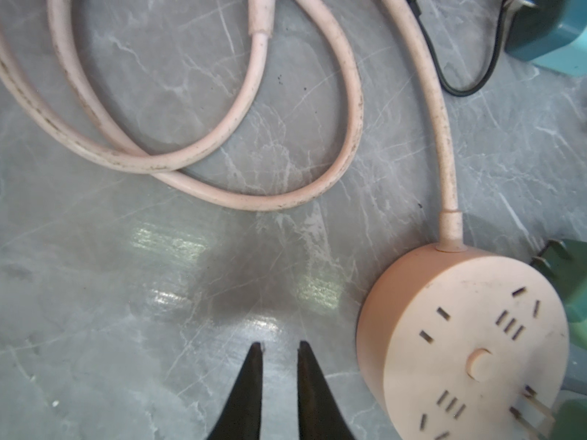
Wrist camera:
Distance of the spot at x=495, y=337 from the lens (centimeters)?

Looks like 12.3cm.

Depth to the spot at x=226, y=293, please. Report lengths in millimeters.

That's 127mm.

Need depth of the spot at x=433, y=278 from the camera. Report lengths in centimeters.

About 11.4cm from the camera.

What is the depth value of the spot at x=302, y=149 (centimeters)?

Its depth is about 12.4cm.

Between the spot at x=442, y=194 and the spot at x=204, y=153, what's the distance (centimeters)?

I'd say 11.9cm.

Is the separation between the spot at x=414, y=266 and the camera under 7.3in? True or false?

True

